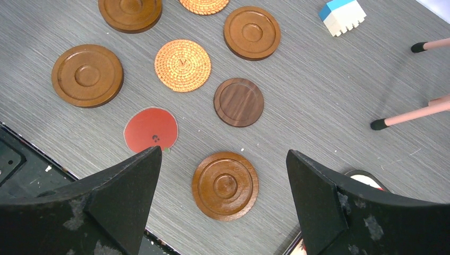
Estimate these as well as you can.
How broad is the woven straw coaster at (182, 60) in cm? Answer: 9.9
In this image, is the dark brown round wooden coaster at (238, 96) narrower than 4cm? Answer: no
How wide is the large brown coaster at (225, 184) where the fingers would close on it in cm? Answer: 10.7
